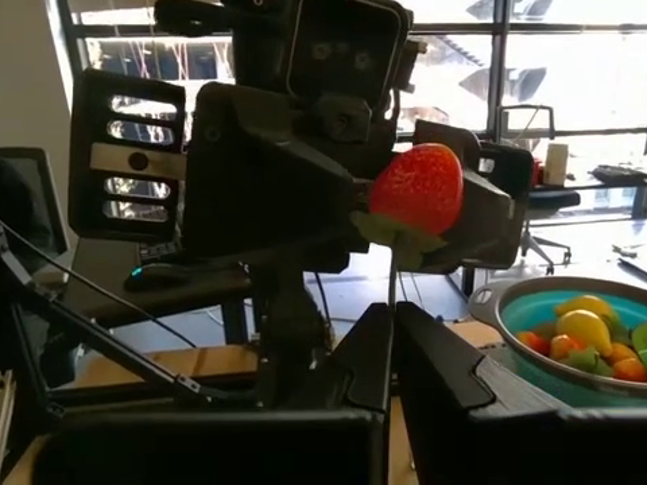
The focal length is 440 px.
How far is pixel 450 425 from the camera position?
0.06 meters

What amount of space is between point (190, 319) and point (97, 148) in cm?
203.9

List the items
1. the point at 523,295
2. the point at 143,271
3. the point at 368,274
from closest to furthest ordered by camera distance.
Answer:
the point at 523,295
the point at 143,271
the point at 368,274

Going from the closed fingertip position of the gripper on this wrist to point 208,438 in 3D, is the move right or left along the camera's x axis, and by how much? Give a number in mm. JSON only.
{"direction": "left", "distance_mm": 28}

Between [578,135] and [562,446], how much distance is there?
4.19 meters

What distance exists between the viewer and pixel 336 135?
18.2 centimetres

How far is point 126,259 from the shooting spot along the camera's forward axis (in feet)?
3.41

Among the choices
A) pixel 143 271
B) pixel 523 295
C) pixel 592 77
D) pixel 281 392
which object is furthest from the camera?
pixel 592 77

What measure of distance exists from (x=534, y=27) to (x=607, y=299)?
358.9 cm

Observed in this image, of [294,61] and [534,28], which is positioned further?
[534,28]

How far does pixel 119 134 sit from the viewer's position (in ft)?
0.54

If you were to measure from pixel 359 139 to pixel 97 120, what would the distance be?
9.7 cm

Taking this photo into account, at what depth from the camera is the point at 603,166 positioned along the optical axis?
7.784 feet

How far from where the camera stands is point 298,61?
0.612 ft

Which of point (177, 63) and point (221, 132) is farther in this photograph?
point (177, 63)

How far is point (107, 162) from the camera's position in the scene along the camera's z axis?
0.523 ft

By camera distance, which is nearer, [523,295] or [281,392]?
[523,295]

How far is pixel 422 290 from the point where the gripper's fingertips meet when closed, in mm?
2785

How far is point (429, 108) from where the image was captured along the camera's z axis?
11.444ft

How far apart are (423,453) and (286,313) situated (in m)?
0.54

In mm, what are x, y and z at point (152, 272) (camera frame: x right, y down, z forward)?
(-345, 62, 916)

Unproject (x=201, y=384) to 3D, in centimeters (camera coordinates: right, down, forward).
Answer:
(-18.8, 22.2, 69.4)

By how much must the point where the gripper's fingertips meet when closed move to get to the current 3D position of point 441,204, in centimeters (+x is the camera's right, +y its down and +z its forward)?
(1.3, -2.9, 0.9)

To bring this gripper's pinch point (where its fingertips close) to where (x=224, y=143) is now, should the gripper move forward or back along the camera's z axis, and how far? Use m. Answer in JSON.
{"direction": "forward", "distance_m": 0.039}

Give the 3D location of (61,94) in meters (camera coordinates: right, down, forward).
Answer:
(-1.747, -0.988, 3.034)

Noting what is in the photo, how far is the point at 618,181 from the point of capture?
2208mm

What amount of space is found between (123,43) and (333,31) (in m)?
3.56
